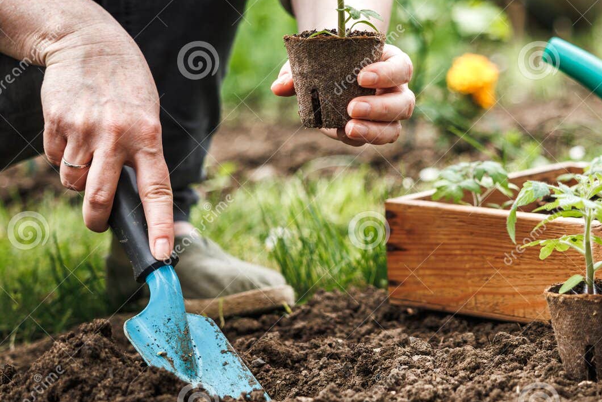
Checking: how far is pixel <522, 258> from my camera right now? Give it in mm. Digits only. 1061
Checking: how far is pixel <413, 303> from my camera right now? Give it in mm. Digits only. 1139
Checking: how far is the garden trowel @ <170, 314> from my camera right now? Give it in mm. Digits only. 946
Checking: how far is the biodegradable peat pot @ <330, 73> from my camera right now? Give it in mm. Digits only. 947
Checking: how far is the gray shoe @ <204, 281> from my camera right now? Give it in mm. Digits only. 1193
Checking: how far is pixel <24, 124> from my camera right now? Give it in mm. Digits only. 1153
